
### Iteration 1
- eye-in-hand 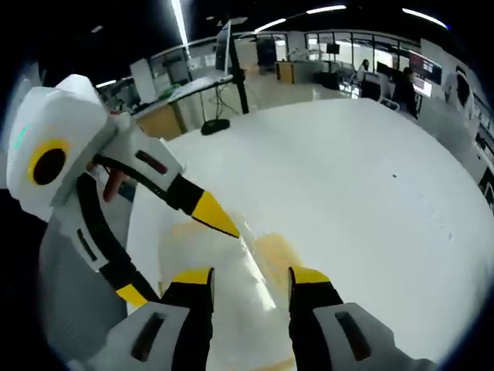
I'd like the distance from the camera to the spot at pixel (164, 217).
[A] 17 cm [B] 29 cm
B
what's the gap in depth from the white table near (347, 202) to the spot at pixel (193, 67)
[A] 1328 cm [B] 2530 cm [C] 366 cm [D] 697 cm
C

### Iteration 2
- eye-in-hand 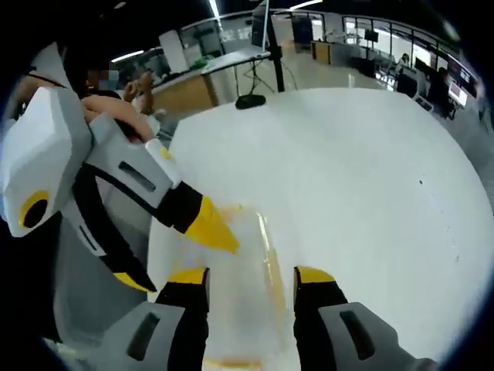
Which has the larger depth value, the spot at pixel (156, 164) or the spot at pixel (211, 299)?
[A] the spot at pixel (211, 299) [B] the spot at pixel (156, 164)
A
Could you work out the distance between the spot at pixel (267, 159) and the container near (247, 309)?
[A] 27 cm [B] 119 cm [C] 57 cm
A
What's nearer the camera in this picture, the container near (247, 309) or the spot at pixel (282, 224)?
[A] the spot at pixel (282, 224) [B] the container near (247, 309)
B
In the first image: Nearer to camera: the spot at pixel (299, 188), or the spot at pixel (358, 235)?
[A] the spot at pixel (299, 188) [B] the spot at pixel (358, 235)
B
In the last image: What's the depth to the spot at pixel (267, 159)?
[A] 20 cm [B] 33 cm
B
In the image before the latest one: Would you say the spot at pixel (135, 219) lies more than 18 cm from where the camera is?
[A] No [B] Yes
B
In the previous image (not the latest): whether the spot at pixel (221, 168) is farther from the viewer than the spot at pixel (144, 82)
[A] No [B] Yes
A
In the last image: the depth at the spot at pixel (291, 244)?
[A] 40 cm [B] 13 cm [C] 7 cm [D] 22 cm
D
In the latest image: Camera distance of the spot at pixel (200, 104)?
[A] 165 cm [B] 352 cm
A
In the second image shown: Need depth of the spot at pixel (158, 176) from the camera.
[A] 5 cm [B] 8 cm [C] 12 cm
B
